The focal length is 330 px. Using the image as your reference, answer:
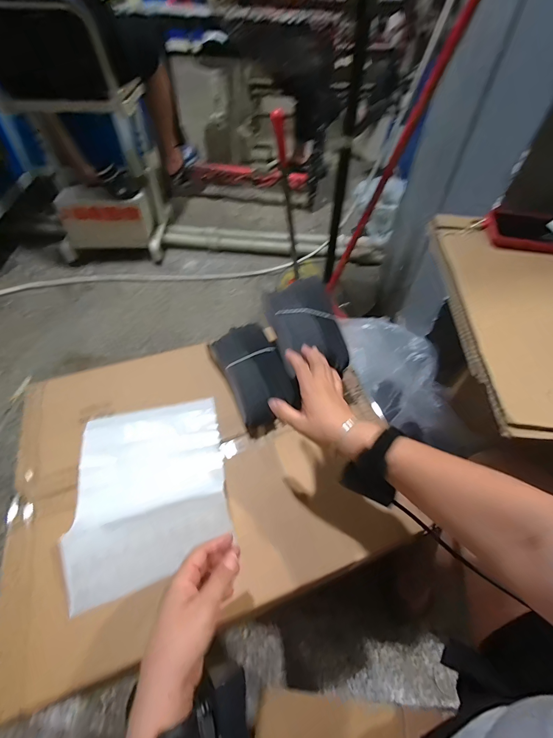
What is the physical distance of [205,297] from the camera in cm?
137.4

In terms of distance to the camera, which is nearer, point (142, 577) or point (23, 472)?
point (142, 577)

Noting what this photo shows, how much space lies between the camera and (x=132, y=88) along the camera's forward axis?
3.588 feet

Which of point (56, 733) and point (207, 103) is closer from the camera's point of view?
point (56, 733)

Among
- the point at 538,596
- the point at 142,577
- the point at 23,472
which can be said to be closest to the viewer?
the point at 538,596

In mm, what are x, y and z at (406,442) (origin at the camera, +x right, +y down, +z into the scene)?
(145, 82, 363)

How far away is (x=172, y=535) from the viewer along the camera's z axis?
45.1 cm

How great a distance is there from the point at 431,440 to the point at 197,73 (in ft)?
7.651

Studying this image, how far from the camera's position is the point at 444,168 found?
0.867 meters

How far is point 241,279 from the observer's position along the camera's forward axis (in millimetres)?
1439

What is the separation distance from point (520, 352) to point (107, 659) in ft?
2.438

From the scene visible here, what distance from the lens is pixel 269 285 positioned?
1.360 m

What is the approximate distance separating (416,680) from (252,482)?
20.77 inches

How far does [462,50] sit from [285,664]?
1374mm

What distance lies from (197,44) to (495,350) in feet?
7.299

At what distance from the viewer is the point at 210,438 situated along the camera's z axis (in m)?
0.549

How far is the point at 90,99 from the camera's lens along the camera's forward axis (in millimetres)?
1249

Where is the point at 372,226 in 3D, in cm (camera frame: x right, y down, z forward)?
(44.3, -65.2, 149.7)

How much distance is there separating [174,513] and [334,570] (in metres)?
0.234

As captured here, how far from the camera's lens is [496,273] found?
540mm

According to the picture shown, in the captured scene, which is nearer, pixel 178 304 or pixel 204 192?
pixel 178 304

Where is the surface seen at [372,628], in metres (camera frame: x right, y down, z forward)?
(0.197, 0.531, 0.668)

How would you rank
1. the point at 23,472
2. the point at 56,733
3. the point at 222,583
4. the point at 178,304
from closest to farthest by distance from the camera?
the point at 222,583 → the point at 23,472 → the point at 56,733 → the point at 178,304
